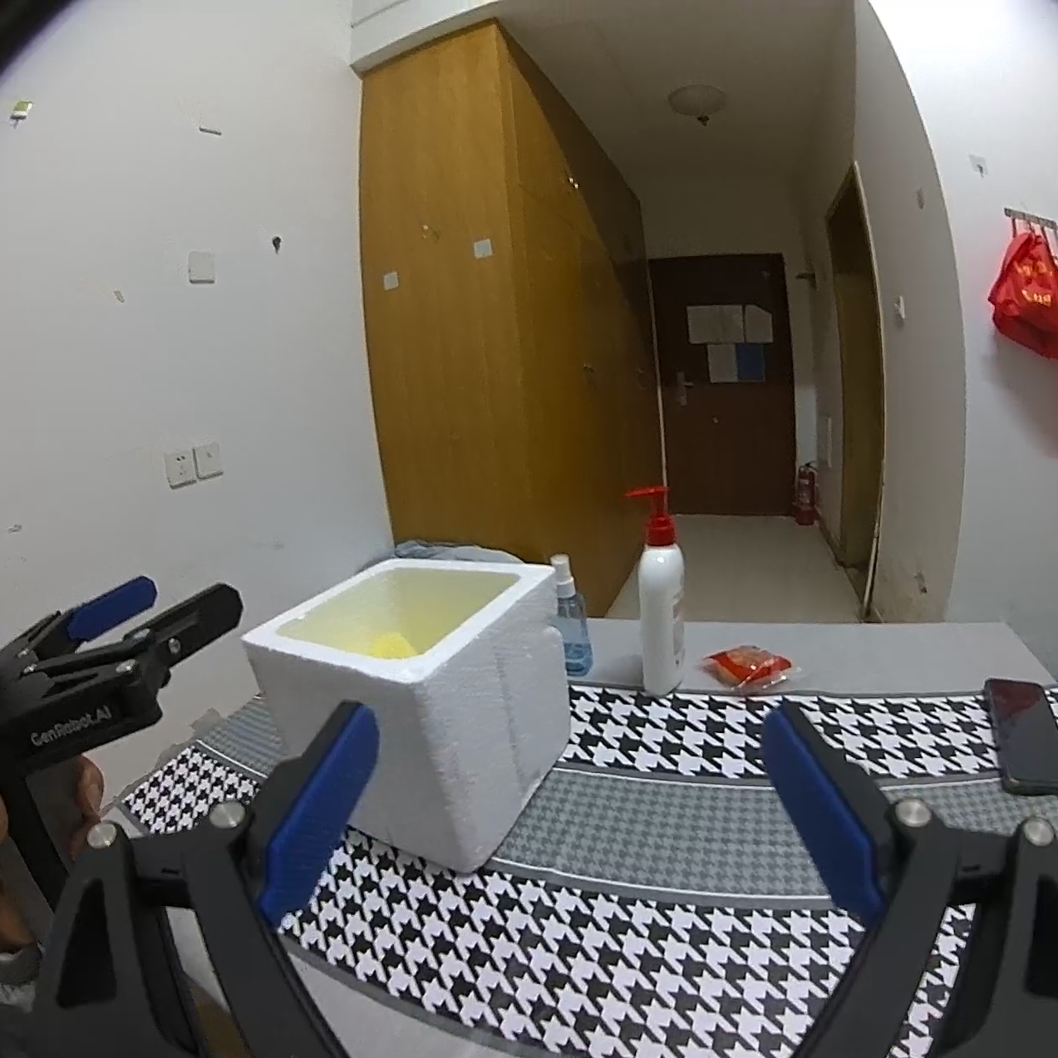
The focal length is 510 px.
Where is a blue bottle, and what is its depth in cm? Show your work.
Location: (573, 617)
Edges: (559, 554), (580, 676)
Size in pixels = √((580 - 559)² + (676 - 554)²) = 124 px
Real size ≈ 13.5 cm
Distance = focal length × real size / size in pixels = 510 × 13.5 / 124 = 55.5 cm
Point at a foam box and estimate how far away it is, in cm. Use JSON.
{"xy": [472, 711], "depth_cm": 28.4}
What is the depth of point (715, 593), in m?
2.520
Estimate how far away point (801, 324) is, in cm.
319.1
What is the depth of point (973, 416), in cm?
97.0
